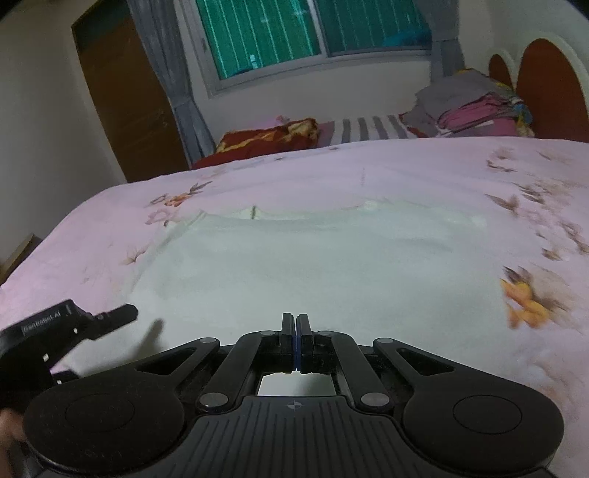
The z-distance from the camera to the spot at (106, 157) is 210.2 cm.
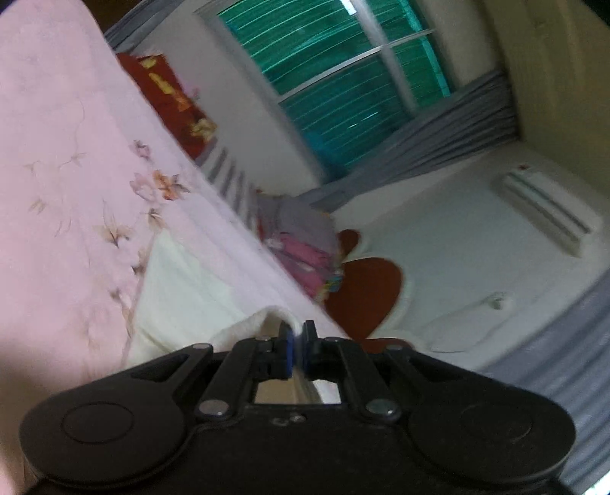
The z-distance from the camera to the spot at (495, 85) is 153.7 cm.
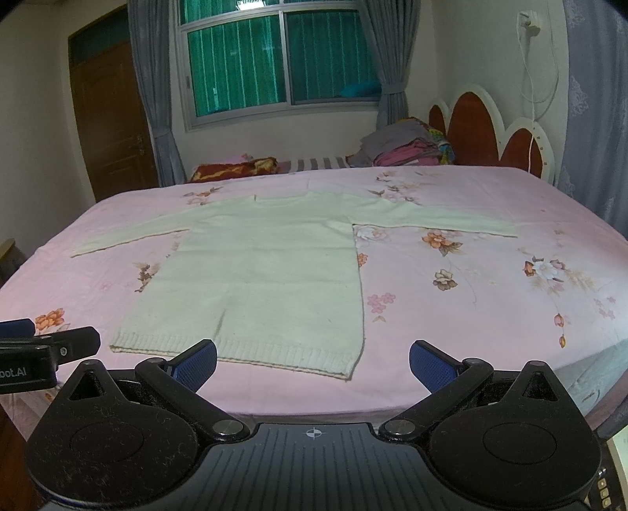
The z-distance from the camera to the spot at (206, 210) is 72.3 cm.
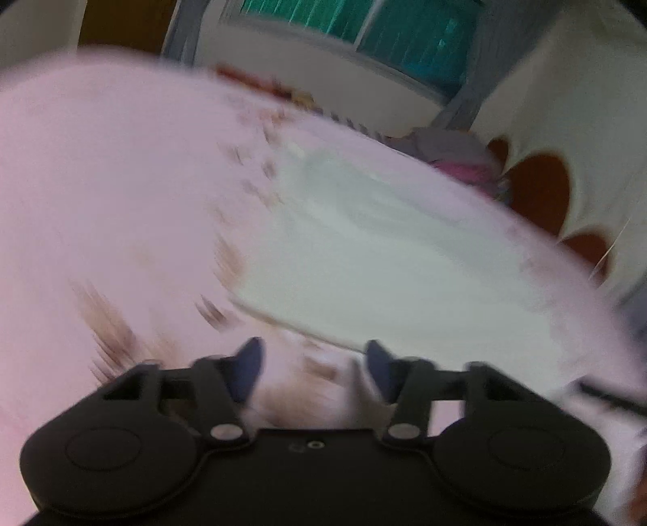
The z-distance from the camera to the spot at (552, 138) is 125.9 cm.
